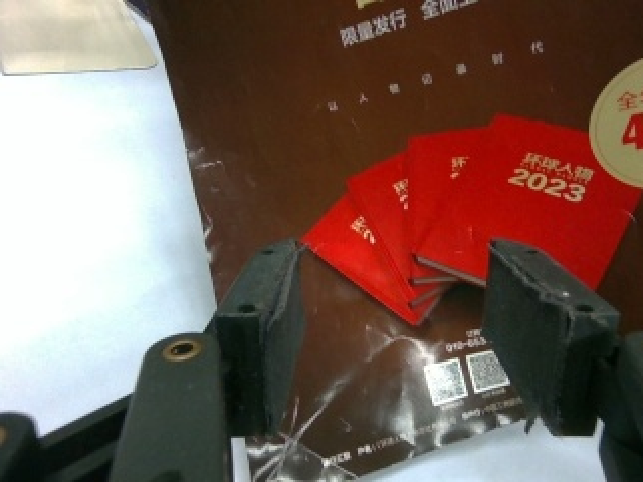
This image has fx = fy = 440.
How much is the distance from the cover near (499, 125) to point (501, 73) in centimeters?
2.0 cm.
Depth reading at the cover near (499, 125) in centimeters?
16.8 cm.
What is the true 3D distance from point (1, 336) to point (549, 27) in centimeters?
23.6 cm.
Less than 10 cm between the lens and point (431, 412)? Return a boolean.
False
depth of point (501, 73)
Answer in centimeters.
16.3 cm.
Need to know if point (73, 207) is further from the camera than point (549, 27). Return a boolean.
True
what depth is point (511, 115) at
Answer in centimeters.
16.6 cm.
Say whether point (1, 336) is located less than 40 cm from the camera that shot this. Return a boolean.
True
